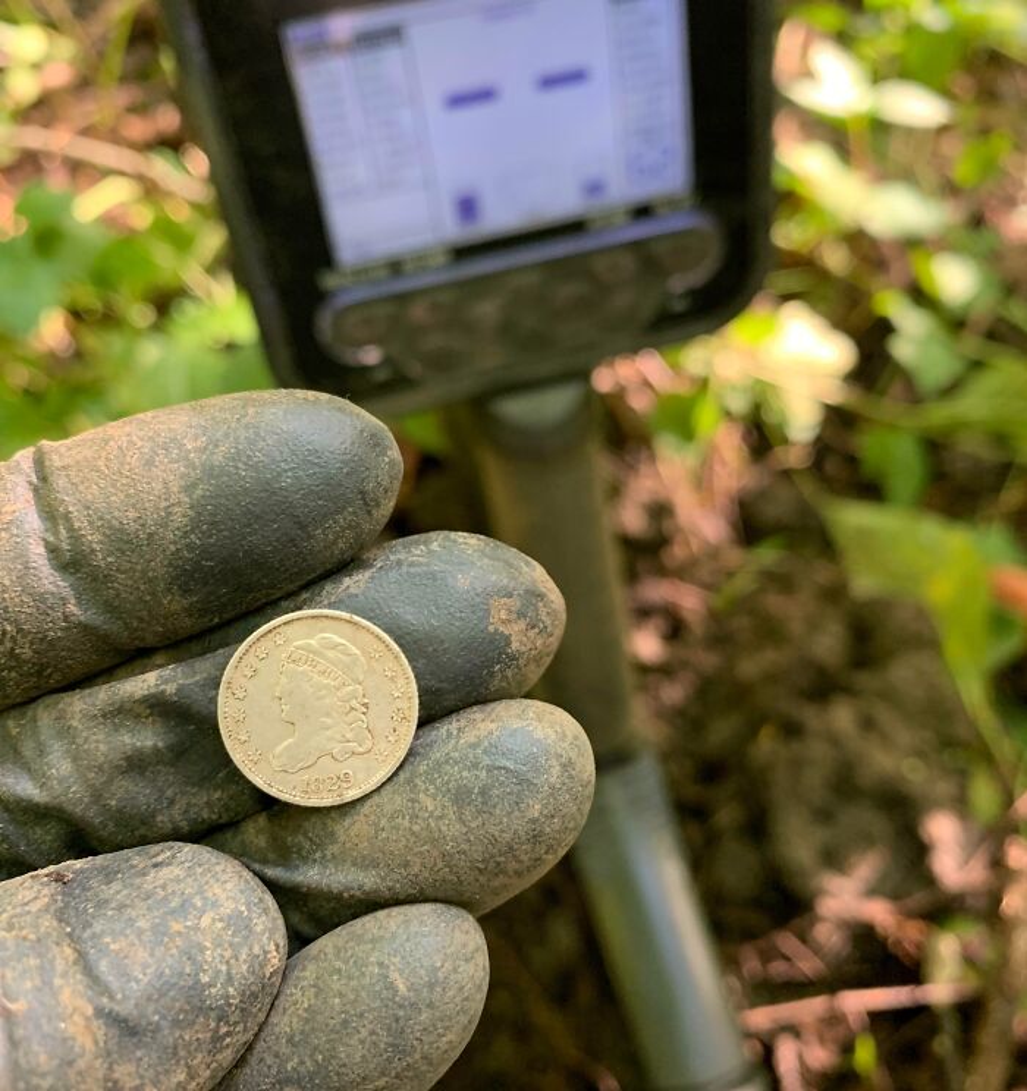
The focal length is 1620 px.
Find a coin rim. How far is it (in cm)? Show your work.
Pixel: (335, 618)
Endpoints: (300, 805), (333, 610)
Apparent span = sqrt((333 - 300)^2 + (805 - 610)^2) = 198 px
Real span ≈ 1.5 cm
Depth = focal length * real span / apparent span = 1620 * 1.5 / 198 = 12.3 cm
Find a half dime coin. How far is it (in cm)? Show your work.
Pixel: (317, 707)
Endpoints: (222, 736), (413, 678)
Apparent span = sqrt((413 - 222)^2 + (736 - 678)^2) = 200 px
Real span ≈ 1.6 cm
Depth = focal length * real span / apparent span = 1620 * 1.6 / 200 = 13.0 cm
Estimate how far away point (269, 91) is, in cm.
15.5
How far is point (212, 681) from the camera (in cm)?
12.8
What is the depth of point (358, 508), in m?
0.126
